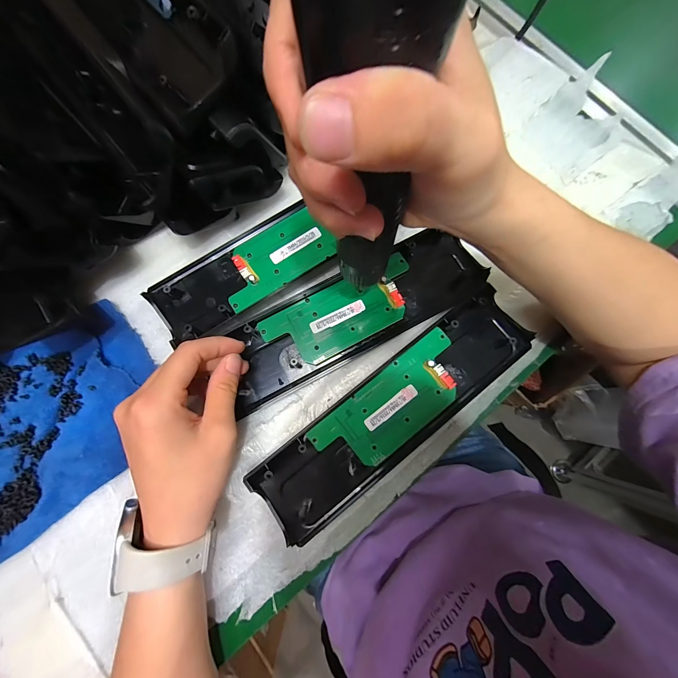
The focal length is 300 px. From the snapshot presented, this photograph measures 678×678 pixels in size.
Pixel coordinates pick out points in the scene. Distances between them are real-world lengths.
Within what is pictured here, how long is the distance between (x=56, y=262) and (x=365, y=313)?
0.234 metres

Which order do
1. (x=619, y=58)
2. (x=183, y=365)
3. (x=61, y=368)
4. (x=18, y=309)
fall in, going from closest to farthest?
(x=183, y=365) → (x=18, y=309) → (x=61, y=368) → (x=619, y=58)

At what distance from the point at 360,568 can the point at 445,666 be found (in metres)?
0.141

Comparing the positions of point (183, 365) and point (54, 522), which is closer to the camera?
point (183, 365)

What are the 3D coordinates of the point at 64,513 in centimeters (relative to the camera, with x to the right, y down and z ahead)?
(-20.9, 13.3, 23.1)

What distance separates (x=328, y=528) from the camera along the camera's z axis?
24.0cm

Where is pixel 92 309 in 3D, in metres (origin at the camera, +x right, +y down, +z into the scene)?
(-0.201, -0.024, 0.248)

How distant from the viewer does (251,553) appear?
23.1 cm

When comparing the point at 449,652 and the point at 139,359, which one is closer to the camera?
the point at 449,652

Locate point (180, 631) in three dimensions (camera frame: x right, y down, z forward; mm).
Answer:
(-93, 172, 179)

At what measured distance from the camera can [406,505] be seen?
33.6 centimetres

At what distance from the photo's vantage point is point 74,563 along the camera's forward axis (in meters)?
0.231

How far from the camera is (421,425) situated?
0.240 metres

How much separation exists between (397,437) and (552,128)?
0.337 meters

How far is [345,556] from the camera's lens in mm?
352

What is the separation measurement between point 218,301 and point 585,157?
0.374 metres

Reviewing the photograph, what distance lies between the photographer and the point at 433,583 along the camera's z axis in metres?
0.248

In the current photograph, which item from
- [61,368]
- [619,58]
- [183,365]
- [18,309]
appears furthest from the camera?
[619,58]

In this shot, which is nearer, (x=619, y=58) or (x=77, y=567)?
(x=77, y=567)

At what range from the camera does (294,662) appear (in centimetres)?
87.7

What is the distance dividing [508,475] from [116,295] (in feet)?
1.467

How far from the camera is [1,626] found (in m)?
0.221

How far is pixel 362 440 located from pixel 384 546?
16.6 cm
